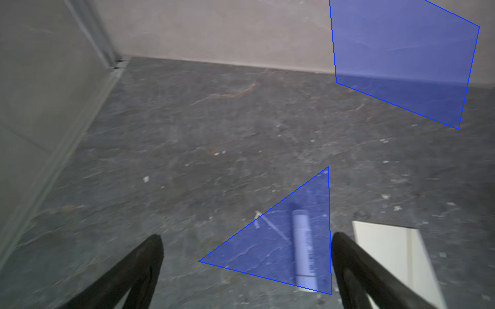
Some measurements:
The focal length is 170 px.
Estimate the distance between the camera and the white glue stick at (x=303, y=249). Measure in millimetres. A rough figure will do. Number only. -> 250
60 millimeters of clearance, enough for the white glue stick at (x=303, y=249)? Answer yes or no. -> yes
